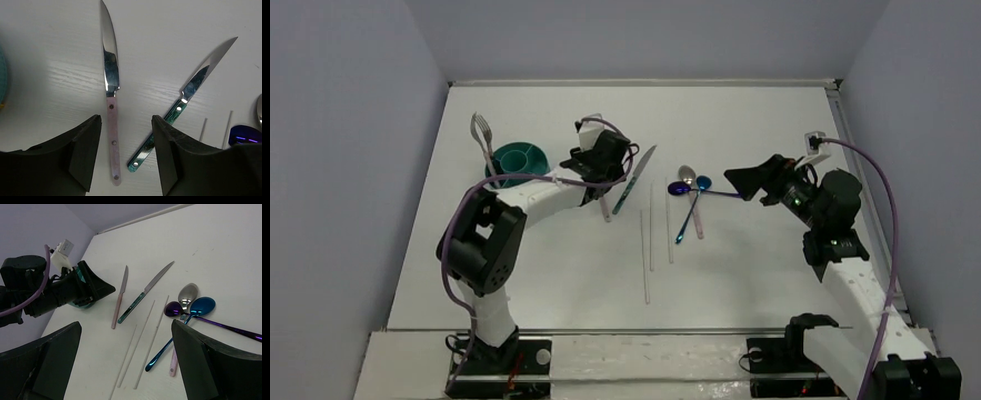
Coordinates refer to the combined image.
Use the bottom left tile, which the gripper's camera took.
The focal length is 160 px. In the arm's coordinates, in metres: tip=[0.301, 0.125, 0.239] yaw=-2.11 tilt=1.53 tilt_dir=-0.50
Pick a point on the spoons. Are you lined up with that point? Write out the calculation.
Spoons: pixel (190, 300)
Where the gripper would land if lowered vertically: (201, 370)
Gap right in the picture ≈ 0.019 m, ignoring height (the point only appears left of the landing spot because of the viewpoint)
Gap up in the picture ≈ 0.135 m
Picture right, in the arm's axes = (cos(yaw), sin(yaw)) = (cos(-2.11), sin(-2.11)) = (-0.513, -0.858)
Picture up, in the arm's axes = (-sin(yaw), cos(yaw)) = (0.858, -0.513)
Move = gap right * picture right + gap up * picture up = 0.019 * (-0.513, -0.858) + 0.135 * (0.858, -0.513) = (0.106, -0.086) m
Target = tip + move = (0.301, 0.125) + (0.106, -0.086) = (0.407, 0.039) m
Length of the move = sqrt(0.106^2 + (-0.086)^2) = 0.136 m
Lined up (within 0.02 m)? 0.136 >= 0.02, so no
